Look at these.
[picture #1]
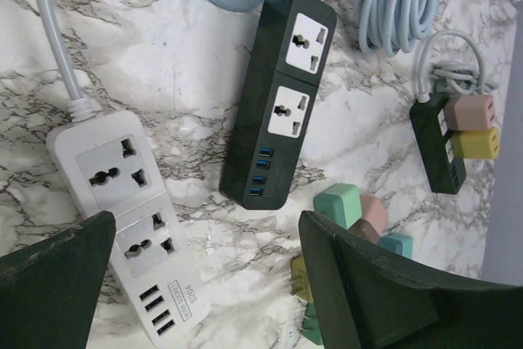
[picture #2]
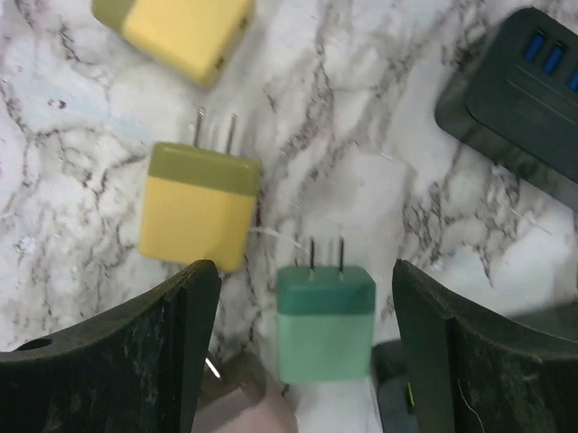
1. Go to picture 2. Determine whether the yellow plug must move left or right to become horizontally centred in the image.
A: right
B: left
A: right
